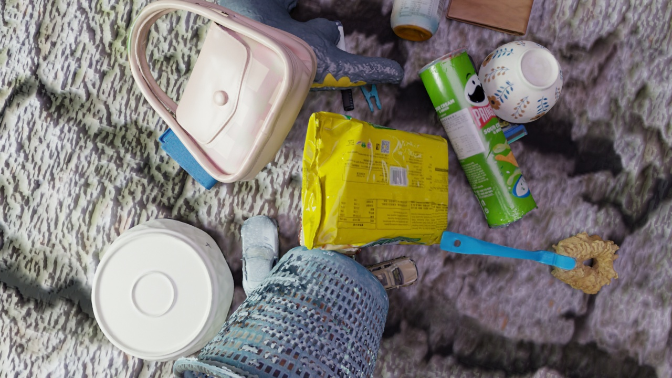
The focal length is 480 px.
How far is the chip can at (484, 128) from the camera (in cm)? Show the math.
Opposite edges: (440, 57), (516, 220)
True size across the line of sight ≈ 24.2 cm
Size in the image = sqrt((516 - 440)^2 + (220 - 57)^2) = 180 px
Depth = focal length * true size / size in the image = 480 * 24.2 / 180 = 64.5 cm
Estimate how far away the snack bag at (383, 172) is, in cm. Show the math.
Opposite edges: (302, 180), (448, 180)
True size across the line of sight ≈ 18.1 cm
Size in the image = 448 - 302 = 146 px
Depth = focal length * true size / size in the image = 480 * 18.1 / 146 = 59.5 cm
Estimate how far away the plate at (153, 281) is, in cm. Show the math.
Opposite edges: (92, 289), (234, 289)
True size across the line of sight ≈ 20.2 cm
Size in the image = 234 - 92 = 142 px
Depth = focal length * true size / size in the image = 480 * 20.2 / 142 = 68.3 cm
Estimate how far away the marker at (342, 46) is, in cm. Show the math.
Opposite edges: (336, 21), (348, 111)
True size across the line of sight ≈ 13.1 cm
Size in the image = sqrt((348 - 336)^2 + (111 - 21)^2) = 91 px
Depth = focal length * true size / size in the image = 480 * 13.1 / 91 = 69.1 cm
